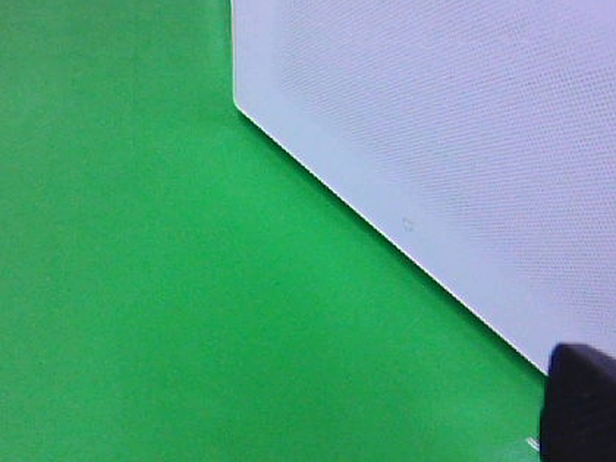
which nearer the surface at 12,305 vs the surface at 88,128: the surface at 12,305
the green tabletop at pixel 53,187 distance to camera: 19.5 inches
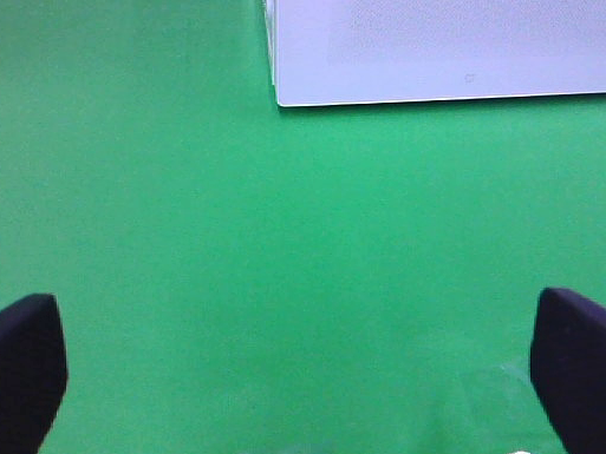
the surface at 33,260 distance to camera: 17.6 inches
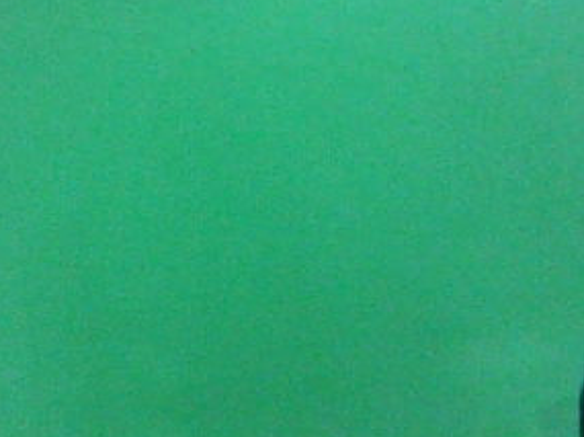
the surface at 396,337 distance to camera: 16.4 inches
